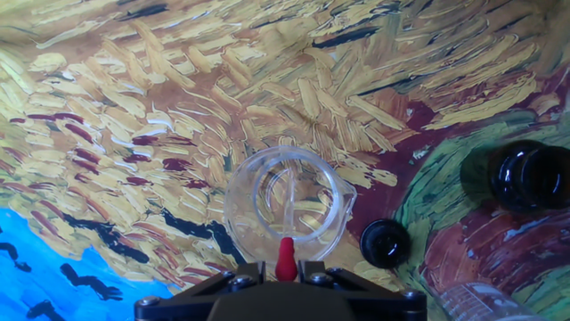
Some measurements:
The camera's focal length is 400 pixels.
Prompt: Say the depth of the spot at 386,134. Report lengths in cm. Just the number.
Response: 37.6

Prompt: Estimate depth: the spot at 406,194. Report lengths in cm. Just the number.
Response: 37.1

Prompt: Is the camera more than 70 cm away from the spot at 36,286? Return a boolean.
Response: false

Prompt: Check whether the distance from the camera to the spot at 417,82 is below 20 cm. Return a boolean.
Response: false

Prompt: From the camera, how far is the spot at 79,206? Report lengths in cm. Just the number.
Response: 40.0

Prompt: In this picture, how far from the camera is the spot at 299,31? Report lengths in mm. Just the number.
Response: 386

